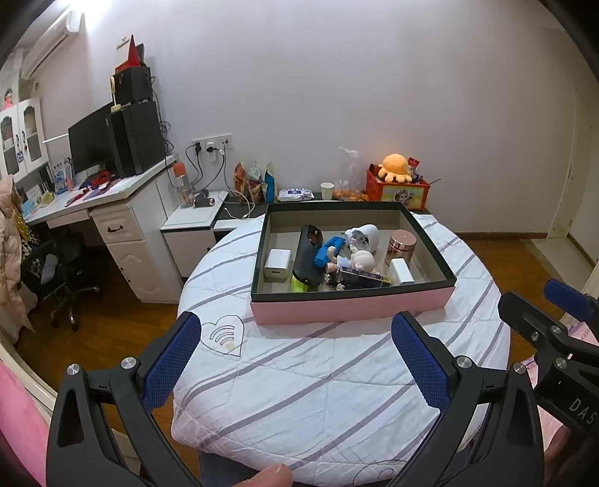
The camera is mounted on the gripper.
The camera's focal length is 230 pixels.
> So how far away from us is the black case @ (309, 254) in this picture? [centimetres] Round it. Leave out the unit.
36
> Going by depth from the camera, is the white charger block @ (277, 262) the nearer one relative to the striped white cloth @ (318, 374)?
No.
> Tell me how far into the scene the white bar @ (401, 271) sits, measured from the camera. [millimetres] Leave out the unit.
306
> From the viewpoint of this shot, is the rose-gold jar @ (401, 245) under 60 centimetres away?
Yes.
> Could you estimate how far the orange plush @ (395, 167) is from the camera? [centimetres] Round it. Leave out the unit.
108
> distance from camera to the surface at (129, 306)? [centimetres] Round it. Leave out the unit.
119
